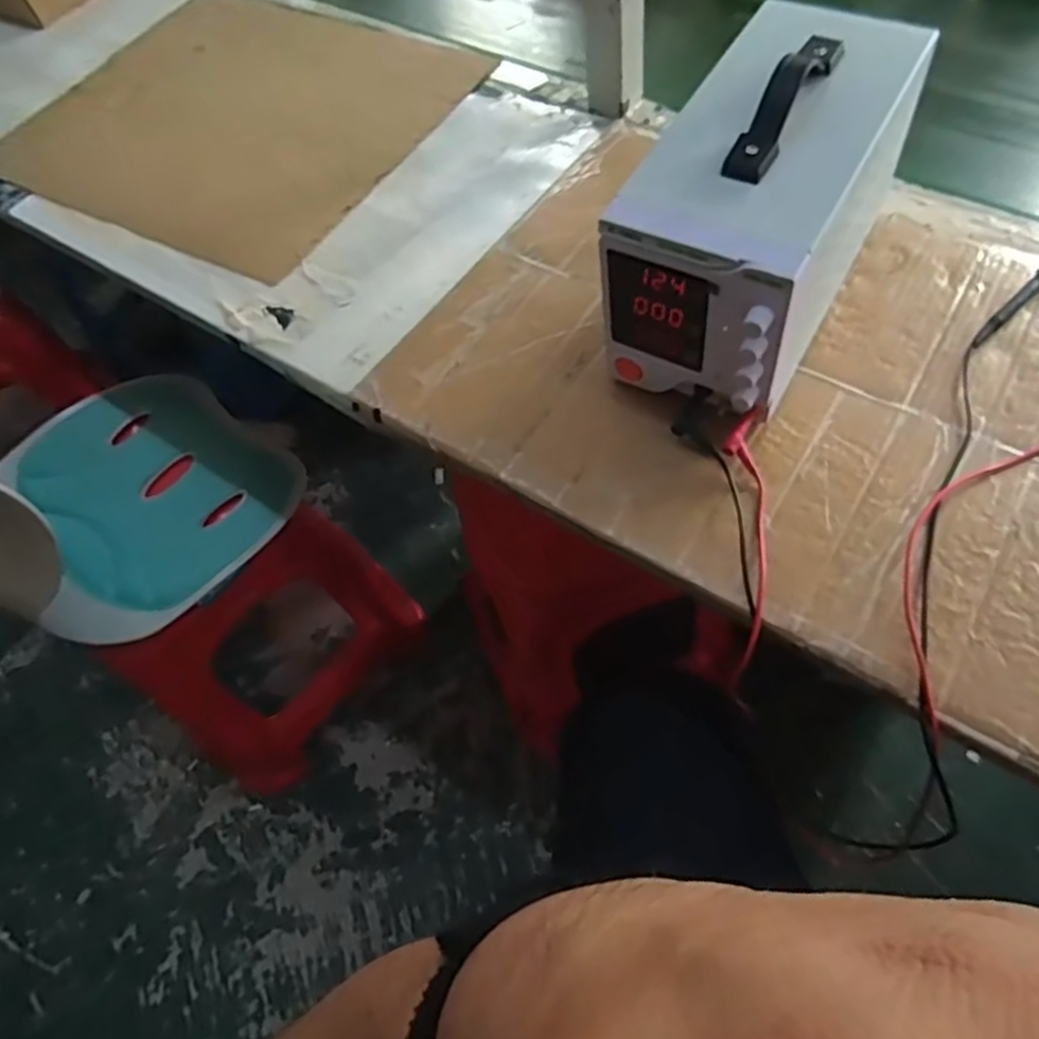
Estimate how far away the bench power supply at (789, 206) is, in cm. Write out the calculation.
Endpoints: (841, 12), (650, 393)
Physical size ≈ 30.3 cm
Apparent size = √((841 − 650)² + (393 − 12)²) = 426 px
Focal length ≈ 750 px
Depth = focal length × physical size ÷ apparent size = 750 × 30.3 ÷ 426 = 53.3 cm
